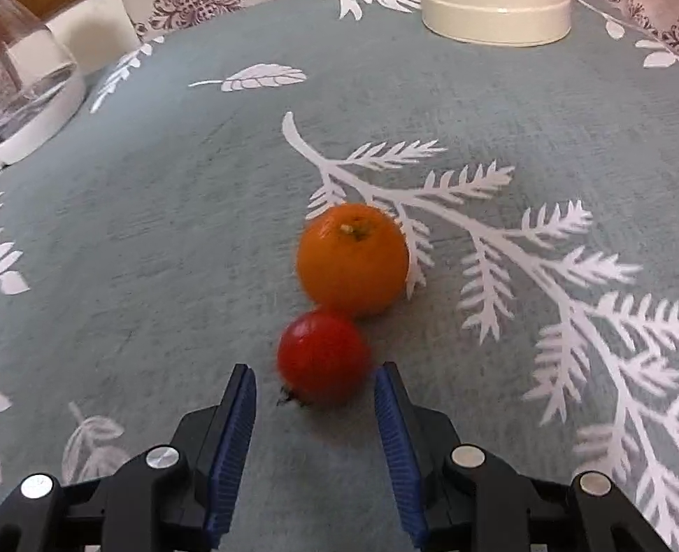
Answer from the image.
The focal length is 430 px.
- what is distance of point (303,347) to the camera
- Close to 4.9 in.
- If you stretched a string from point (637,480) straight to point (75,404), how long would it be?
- That's roughly 8.4 in.
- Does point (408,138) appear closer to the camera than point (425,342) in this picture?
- nope
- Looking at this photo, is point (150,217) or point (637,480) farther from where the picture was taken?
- Point (150,217), I'd say.
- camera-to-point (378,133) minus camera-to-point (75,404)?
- Roughly 2.3 in farther from the camera.
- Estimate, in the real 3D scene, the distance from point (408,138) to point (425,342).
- That's roughly 4.4 in.
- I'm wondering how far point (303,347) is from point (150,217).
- 5.6 in
